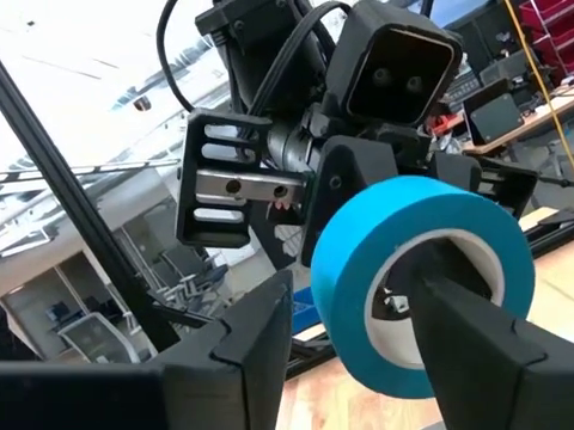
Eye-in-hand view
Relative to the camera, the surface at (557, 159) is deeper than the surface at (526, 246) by 3.12 m.
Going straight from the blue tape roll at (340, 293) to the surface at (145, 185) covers 5.14 m.
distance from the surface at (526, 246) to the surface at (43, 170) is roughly 0.73 m
